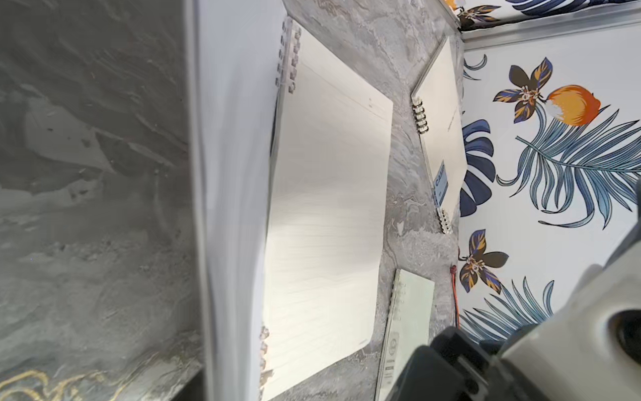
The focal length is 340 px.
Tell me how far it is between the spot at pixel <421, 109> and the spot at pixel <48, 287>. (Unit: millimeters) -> 411
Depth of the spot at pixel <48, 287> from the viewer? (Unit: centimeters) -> 15.7
